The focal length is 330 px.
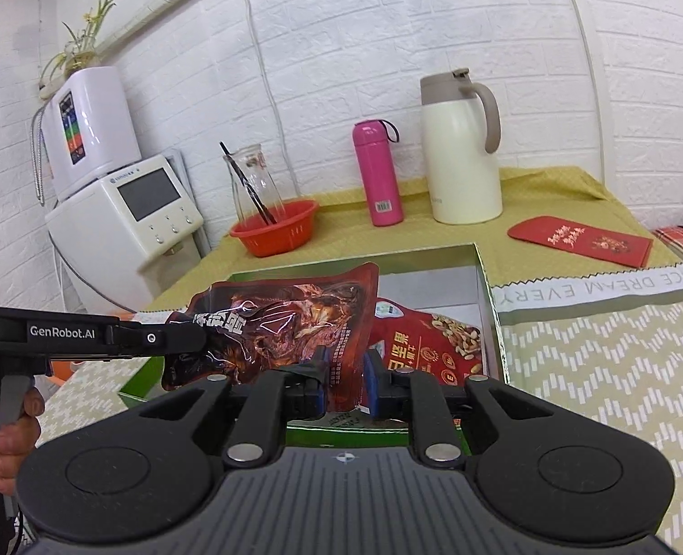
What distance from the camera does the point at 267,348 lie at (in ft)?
0.573

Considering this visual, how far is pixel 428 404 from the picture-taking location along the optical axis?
0.242 feet

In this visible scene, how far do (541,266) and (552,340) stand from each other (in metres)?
0.144

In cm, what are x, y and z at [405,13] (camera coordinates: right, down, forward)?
(12.2, -50.8, 49.5)

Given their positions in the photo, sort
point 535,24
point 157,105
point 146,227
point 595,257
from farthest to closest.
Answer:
point 157,105, point 146,227, point 535,24, point 595,257

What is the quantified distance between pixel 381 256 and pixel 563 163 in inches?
19.84

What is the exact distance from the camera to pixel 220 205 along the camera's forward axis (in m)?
0.816

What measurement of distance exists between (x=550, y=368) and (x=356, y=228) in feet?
1.593

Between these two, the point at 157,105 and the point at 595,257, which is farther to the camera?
the point at 157,105

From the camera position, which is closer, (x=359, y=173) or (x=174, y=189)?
(x=359, y=173)

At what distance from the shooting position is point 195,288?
59.5 centimetres

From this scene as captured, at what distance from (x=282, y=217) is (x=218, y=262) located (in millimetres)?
173

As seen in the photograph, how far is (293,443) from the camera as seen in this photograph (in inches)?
6.63

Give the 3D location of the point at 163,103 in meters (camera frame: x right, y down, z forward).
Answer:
(-0.469, -0.454, 0.714)

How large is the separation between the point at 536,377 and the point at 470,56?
580 millimetres

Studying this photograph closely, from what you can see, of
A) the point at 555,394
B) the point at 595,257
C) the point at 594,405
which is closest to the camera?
the point at 594,405

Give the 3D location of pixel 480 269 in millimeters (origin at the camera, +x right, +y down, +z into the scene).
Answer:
(121, -6, 276)

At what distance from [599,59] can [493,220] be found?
0.432 m

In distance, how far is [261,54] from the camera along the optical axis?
1.983ft

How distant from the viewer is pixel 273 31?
0.573 metres

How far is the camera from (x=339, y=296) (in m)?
0.191

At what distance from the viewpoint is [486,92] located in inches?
16.43
